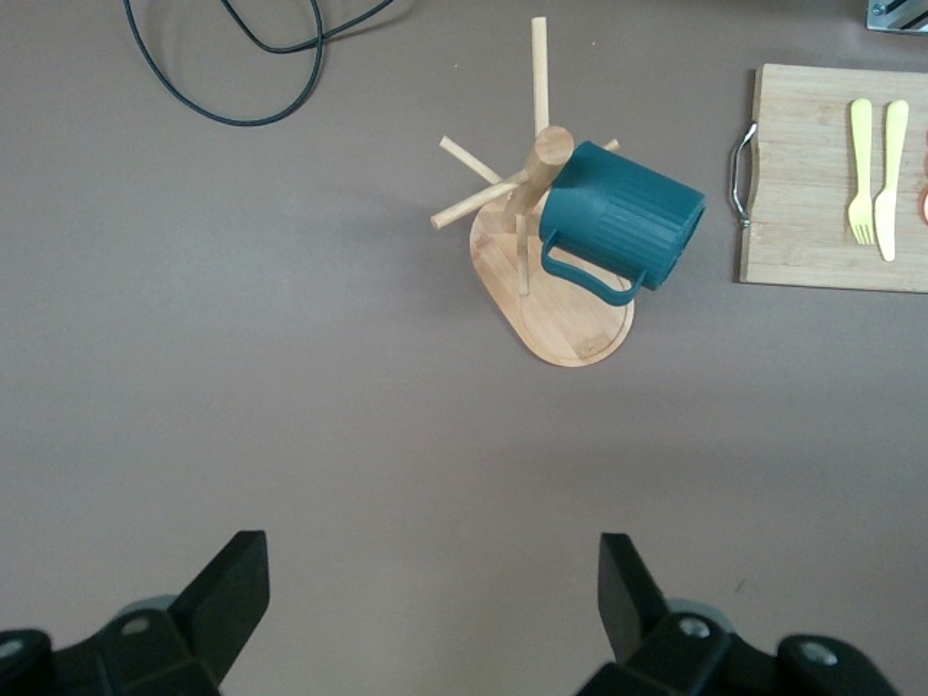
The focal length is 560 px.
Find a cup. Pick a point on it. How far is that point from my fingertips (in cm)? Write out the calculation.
Where the fingertips would meet: at (433, 566), depth ≈ 16.4 cm
Cup: at (616, 213), depth ≈ 39.0 cm
Ahead = object depth - fingertip depth = 39.0 - 16.4 = 22.6 cm
Right of the fingertips ≈ 11.3 cm
Down from the fingertips ≈ -16.0 cm
Straight-line distance = √(ahead² + right² + down²) = √(22.6² + 11.3² + (-16.0)²) = 29.9 cm
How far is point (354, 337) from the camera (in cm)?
63.9
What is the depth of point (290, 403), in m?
0.641
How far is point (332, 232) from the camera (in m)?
0.631
